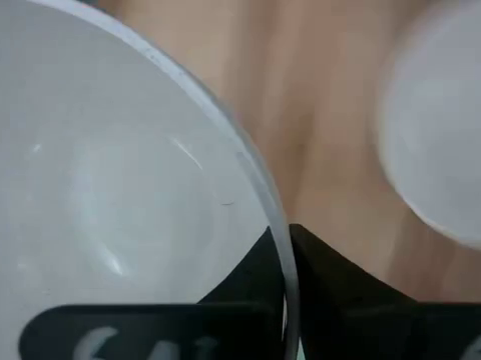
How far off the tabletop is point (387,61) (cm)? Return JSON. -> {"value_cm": 0.0}
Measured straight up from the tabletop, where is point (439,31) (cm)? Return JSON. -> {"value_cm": 0.0}
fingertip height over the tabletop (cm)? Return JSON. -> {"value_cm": 16.4}
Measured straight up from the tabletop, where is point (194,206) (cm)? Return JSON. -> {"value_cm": 14.5}
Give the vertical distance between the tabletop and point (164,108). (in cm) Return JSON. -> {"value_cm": 16.1}
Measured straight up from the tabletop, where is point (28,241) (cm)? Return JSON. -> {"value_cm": 14.5}
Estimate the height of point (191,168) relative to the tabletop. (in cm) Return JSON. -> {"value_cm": 15.0}
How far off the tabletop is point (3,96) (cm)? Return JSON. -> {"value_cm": 16.2}
